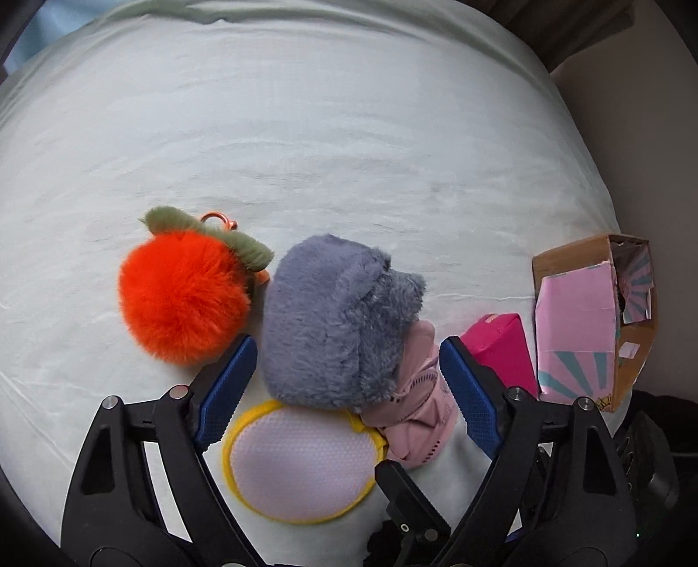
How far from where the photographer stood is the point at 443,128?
11.21 inches

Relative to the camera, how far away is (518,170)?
32.3 cm

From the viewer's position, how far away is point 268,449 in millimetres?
145

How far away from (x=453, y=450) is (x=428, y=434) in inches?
2.99

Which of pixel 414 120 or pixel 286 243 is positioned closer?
pixel 286 243

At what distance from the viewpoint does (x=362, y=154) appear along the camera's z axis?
0.24 meters

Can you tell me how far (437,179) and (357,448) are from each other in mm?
261

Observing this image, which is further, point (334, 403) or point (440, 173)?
point (440, 173)

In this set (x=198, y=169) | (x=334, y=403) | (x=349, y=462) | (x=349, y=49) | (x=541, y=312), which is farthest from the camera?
(x=349, y=49)

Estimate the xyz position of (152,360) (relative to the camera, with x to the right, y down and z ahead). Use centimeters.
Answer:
(-13.6, 6.1, 14.4)

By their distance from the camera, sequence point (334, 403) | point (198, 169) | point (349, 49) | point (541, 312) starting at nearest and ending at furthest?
point (334, 403) → point (198, 169) → point (541, 312) → point (349, 49)

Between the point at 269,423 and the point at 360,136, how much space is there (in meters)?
0.26

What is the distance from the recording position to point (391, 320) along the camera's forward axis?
129 millimetres

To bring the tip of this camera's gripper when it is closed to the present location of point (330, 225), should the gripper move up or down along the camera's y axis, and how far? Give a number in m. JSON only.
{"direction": "up", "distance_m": 0.074}

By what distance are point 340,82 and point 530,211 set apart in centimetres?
30.5

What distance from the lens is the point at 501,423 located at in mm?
61

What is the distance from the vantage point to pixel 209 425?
0.07m

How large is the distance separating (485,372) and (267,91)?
0.29 meters

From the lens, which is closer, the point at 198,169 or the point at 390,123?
the point at 198,169

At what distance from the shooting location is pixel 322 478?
0.15m

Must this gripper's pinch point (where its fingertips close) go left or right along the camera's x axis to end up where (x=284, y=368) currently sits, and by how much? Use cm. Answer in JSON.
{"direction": "left", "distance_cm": 3.1}

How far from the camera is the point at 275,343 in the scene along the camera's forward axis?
127 mm

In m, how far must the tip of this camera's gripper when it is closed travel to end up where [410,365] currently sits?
0.04

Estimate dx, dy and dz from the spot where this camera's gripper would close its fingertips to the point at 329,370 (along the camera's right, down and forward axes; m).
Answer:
(-0.008, 0.011, -0.011)

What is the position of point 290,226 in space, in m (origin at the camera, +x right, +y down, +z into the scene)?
(-0.043, -0.037, 0.200)

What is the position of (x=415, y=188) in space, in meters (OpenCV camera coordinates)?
(0.067, -0.084, 0.248)

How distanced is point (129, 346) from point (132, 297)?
7.6cm
